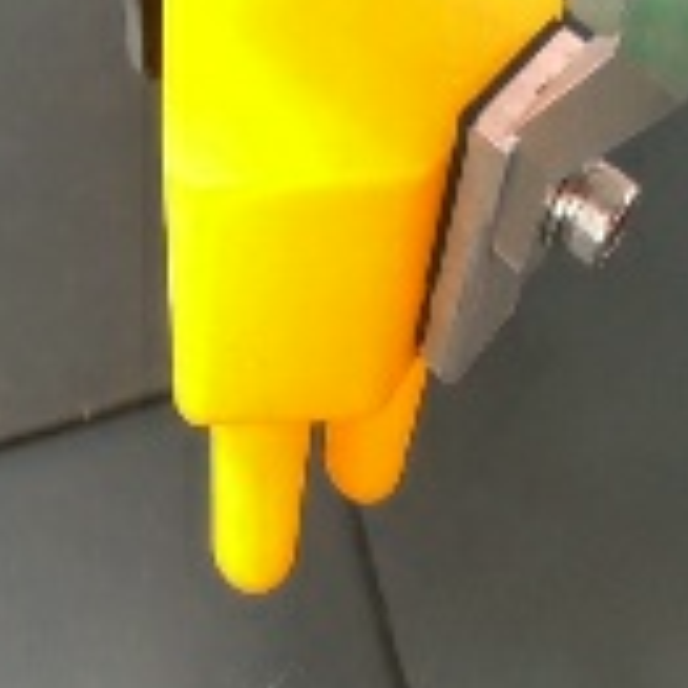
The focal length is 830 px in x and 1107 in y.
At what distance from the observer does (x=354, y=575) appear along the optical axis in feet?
1.126

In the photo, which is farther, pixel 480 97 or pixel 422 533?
pixel 422 533

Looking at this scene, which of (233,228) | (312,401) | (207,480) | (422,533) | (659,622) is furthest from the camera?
(207,480)

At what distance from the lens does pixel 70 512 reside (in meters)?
0.344

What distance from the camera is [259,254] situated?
0.107 m

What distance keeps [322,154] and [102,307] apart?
264 mm

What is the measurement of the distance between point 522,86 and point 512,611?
21.2 centimetres

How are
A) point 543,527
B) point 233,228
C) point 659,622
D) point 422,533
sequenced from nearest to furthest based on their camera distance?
point 233,228 < point 659,622 < point 543,527 < point 422,533

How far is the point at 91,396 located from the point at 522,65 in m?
0.282

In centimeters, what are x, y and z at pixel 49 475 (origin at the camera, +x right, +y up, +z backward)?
(-12.9, -4.3, -35.0)

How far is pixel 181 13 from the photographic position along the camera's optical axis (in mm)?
117

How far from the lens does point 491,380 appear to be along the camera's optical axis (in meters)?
0.320

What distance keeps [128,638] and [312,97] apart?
0.253 m

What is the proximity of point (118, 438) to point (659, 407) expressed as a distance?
21.9 centimetres

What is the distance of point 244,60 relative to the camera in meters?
0.113

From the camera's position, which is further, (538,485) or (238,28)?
(538,485)

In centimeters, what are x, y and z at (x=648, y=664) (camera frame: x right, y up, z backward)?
(9.4, -7.5, -26.6)

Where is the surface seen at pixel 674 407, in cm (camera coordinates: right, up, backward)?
(10.6, -1.5, -27.8)

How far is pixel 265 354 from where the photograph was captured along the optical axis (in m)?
0.120

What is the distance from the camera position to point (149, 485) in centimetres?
35.3

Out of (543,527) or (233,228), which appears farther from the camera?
(543,527)

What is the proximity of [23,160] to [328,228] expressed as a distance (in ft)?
0.864

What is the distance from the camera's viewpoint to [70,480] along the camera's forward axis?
13.77 inches
